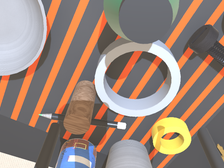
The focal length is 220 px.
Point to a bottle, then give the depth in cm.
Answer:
(141, 10), 12.3 cm

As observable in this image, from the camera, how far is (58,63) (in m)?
0.269

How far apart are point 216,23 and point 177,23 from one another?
0.041 meters

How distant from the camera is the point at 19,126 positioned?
12.65 inches

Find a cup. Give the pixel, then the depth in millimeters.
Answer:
[128, 166], 275 millimeters

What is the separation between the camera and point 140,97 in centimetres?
28.9

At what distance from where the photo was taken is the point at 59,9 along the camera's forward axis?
0.238 m

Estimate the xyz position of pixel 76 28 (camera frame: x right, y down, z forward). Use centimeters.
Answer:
(-3.8, -6.0, 24.7)

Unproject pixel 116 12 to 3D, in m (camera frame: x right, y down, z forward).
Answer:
(0.003, -0.045, 0.142)

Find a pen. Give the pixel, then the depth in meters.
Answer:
(93, 122), 0.301 meters

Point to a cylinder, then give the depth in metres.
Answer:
(80, 108), 0.229 metres

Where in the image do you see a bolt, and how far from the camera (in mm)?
(221, 54), 233 mm

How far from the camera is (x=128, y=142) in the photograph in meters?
0.319

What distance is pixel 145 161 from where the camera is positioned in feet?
0.959

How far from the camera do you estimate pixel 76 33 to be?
250 millimetres

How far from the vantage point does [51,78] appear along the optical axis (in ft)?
0.918
